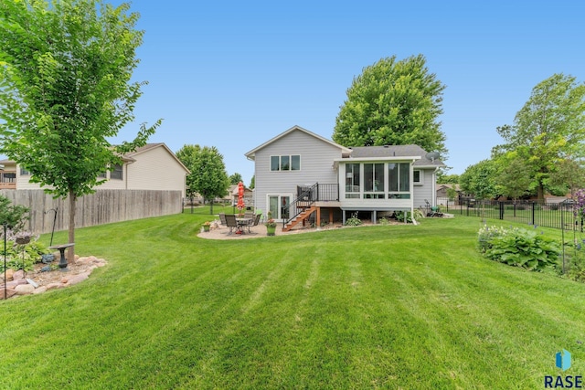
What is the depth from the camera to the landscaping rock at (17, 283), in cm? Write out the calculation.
Edge pixels: (6, 286), (26, 280)
Physical size across the view: about 41.4 cm
Apparent size = sqrt((26 - 6)^2 + (286 - 280)^2) = 21 px
Focal length: about 230 px
Depth = focal length * physical size / apparent size = 230 * 41.4 / 21 = 453.4 cm
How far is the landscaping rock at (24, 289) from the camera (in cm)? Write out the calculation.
Edge pixels: (14, 290), (35, 288)
Physical size across the view: about 39.7 cm
Apparent size = sqrt((35 - 14)^2 + (290 - 288)^2) = 21 px
Depth = focal length * physical size / apparent size = 230 * 39.7 / 21 = 434.8 cm
